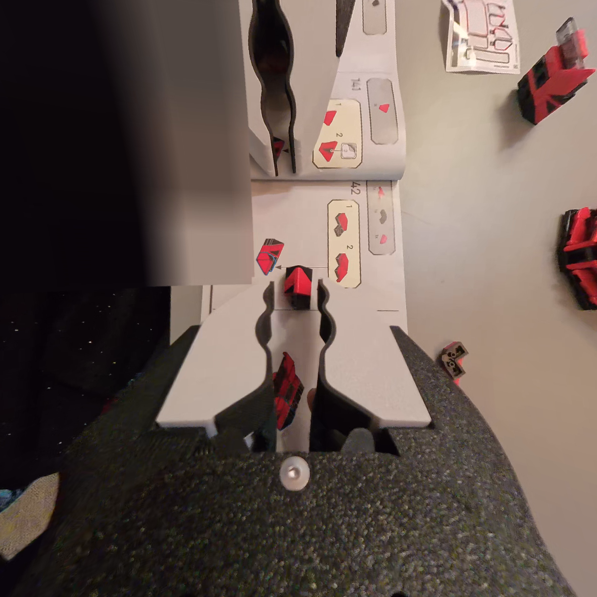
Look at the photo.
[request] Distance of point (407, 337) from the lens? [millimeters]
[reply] approximately 89 mm
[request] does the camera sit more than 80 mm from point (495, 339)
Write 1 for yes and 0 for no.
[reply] 1
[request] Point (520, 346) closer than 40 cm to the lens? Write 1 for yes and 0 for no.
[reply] 1
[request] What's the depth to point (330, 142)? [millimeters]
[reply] approximately 157 mm
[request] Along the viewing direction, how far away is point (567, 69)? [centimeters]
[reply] approximately 14.4 cm
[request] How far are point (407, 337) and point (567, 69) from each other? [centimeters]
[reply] approximately 19.4 cm
